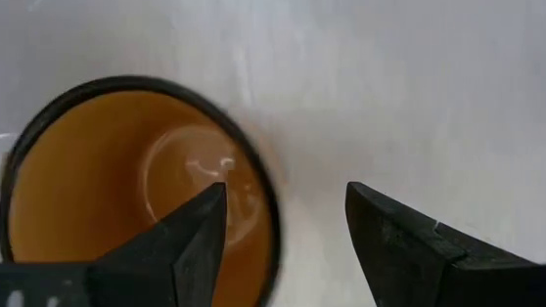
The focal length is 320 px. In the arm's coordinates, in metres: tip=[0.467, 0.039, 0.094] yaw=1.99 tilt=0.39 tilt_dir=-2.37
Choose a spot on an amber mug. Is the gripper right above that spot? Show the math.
Amber mug: at (127, 146)
Spot straight below the gripper: (299, 178)
Gap right in the picture ≈ -0.097 m
Gap up in the picture ≈ 0.021 m
Picture right, in the arm's axes = (cos(yaw), sin(yaw)) = (cos(1.99), sin(1.99)) = (-0.407, 0.913)
Picture up, in the arm's axes = (-sin(yaw), cos(yaw)) = (-0.913, -0.407)
Move = gap right · picture right + gap up · picture up = -0.097 · (-0.407, 0.913) + 0.021 · (-0.913, -0.407) = (0.020, -0.097) m
Target = tip + move = (0.467, 0.039) + (0.020, -0.097) = (0.487, -0.058) m
Length of the move = √(0.020² + (-0.097)²) = 0.099 m
Lined up (within 0.02 m)? 0.099 ≥ 0.02, so no
